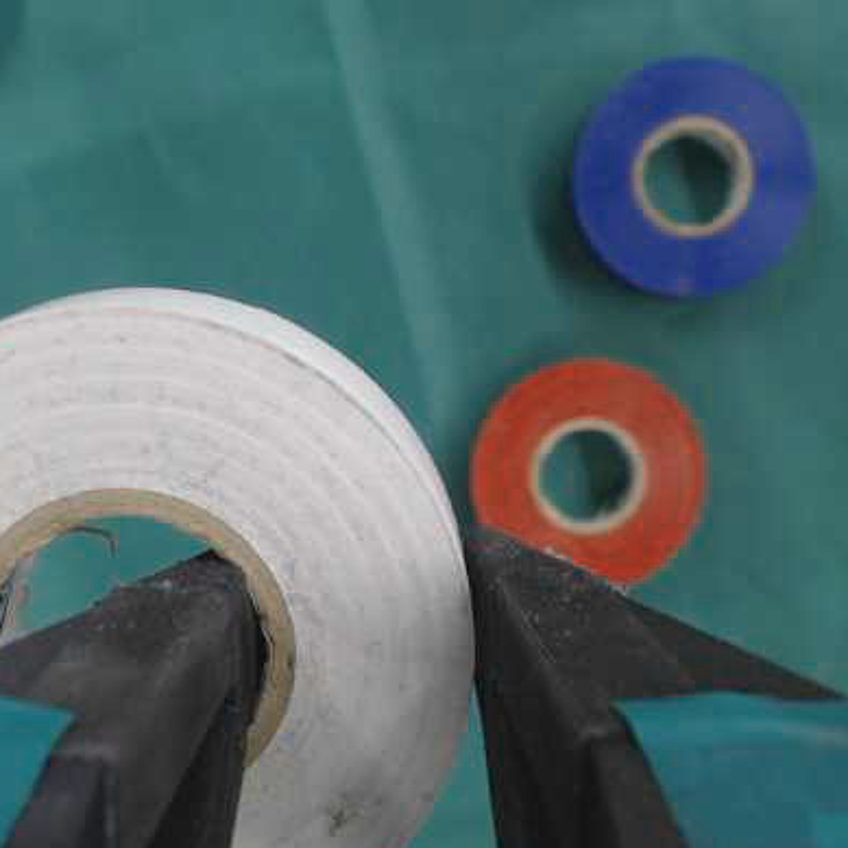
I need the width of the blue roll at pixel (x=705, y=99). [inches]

That'd be about 3.0 inches.

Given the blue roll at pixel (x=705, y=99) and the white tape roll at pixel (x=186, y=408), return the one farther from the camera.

My answer is the blue roll.

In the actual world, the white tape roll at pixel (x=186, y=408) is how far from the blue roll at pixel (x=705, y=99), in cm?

Around 35.0 centimeters.

